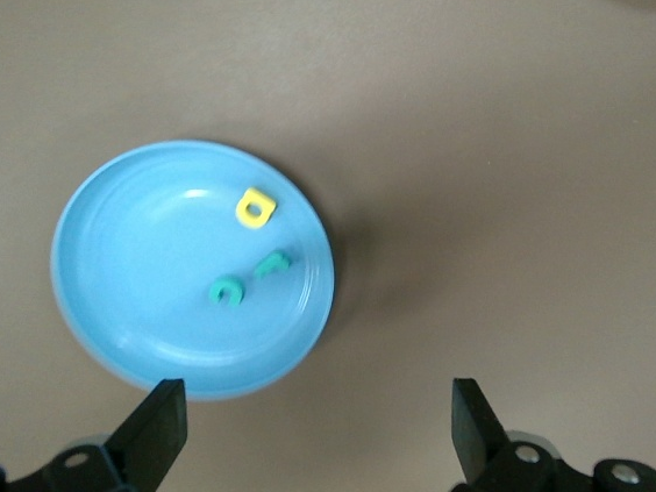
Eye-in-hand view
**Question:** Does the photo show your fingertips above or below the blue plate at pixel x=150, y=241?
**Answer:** below

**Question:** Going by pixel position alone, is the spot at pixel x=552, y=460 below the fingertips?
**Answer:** yes

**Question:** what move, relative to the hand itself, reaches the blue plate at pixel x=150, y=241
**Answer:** left by 13.6 centimeters, up by 3.0 centimeters, forward by 16.9 centimeters

